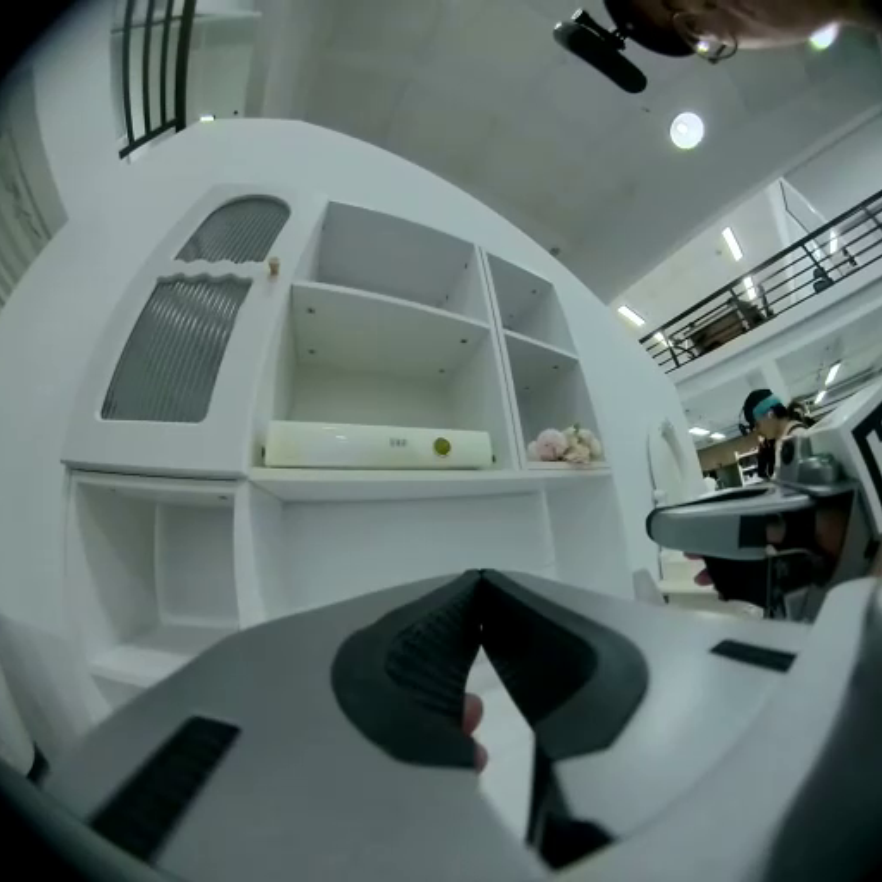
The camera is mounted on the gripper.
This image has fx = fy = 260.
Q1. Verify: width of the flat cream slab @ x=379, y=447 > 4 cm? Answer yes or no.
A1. yes

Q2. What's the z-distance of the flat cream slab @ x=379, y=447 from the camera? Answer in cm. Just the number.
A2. 33.4

